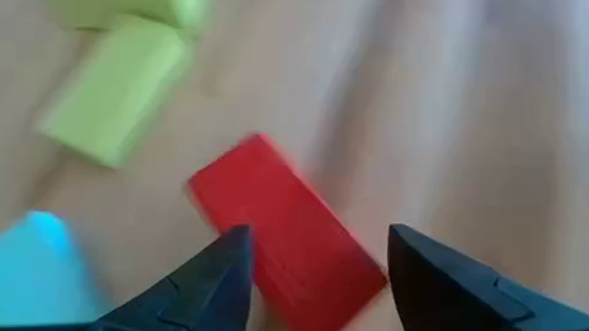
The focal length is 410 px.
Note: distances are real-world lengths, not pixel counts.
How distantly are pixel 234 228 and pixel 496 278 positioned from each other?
6.0 cm

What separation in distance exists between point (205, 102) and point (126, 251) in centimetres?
6.4

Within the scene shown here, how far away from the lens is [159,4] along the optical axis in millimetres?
163

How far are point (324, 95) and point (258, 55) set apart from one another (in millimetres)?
34

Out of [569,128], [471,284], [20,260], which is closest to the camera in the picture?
[471,284]

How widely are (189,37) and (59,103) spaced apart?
6.0cm

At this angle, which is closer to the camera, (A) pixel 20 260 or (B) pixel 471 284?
(B) pixel 471 284

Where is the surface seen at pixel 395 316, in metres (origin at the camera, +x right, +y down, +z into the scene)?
(0.032, 0.047, 0.129)

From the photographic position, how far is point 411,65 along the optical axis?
16.7cm

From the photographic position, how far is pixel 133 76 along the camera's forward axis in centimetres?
15.5

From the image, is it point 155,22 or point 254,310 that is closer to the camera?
point 254,310

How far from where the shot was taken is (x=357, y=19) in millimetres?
178

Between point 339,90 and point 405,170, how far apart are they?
4.1 centimetres

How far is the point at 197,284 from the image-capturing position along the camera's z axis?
71mm

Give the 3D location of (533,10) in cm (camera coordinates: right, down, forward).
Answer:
(10.1, -6.5, 17.6)

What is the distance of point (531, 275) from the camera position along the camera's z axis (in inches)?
5.21

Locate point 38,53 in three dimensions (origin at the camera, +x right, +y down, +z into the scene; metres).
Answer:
(-0.113, -0.049, 0.179)

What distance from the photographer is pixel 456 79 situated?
164 millimetres

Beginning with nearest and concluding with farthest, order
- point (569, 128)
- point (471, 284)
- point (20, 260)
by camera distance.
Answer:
point (471, 284), point (20, 260), point (569, 128)

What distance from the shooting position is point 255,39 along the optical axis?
176 millimetres

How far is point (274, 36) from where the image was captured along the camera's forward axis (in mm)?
177

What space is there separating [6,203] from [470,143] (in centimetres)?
17.3

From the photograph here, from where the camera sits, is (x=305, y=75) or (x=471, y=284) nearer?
(x=471, y=284)
